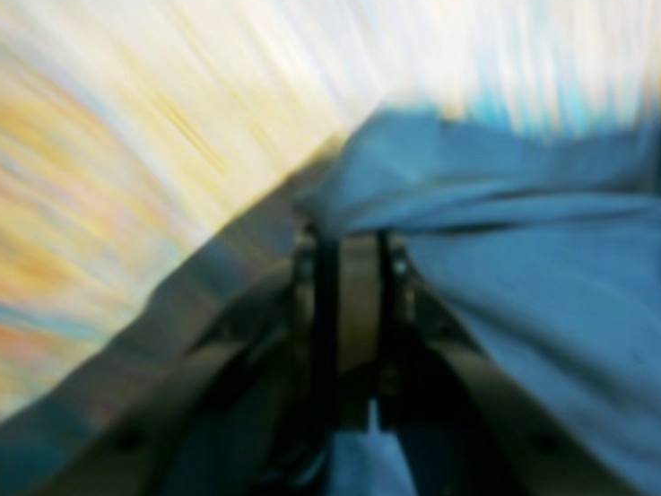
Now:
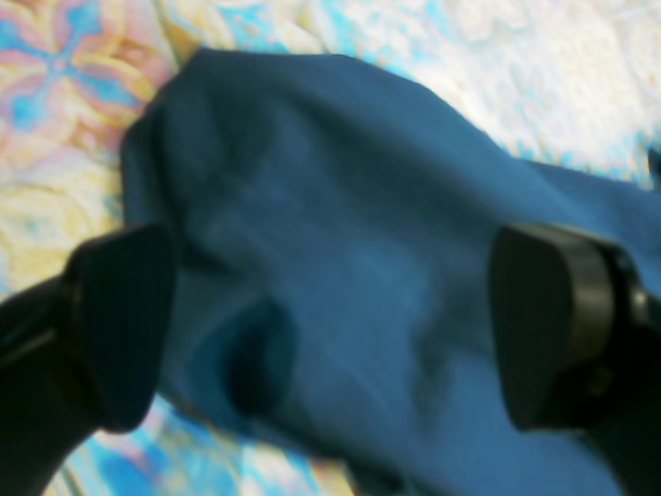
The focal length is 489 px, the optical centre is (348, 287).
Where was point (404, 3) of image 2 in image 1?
out of view
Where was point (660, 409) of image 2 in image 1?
on the gripper
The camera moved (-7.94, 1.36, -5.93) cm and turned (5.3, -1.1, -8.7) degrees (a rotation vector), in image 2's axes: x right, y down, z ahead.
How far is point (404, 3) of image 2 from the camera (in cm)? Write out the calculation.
In image 1: out of view, so can't triangulate
Depth ≈ 28.0 cm
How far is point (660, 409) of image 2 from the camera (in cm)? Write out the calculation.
In image 1: it moves with the camera, so can't triangulate
Depth ≈ 6.7 cm
